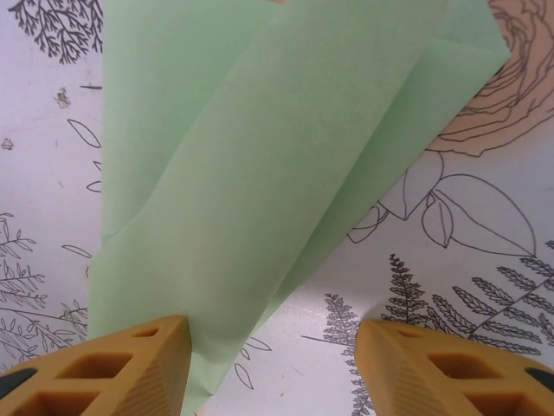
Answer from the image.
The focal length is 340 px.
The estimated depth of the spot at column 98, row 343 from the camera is 7.4cm.
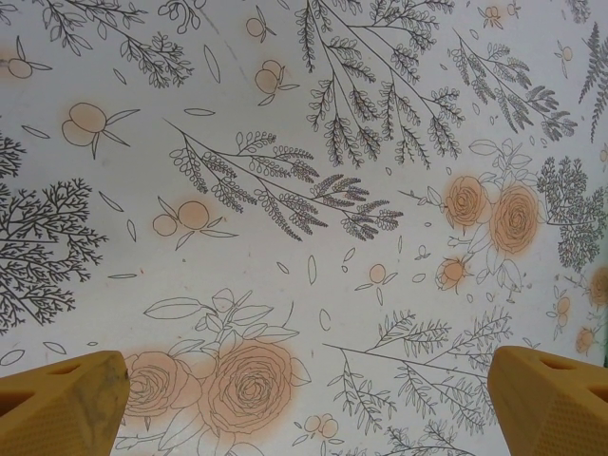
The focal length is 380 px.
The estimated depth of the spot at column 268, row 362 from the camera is 16.1cm.
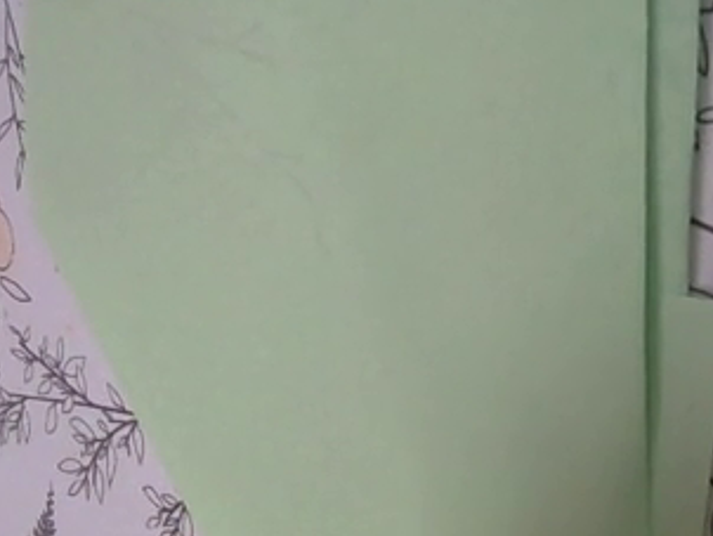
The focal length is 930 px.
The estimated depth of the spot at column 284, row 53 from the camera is 10.5cm.
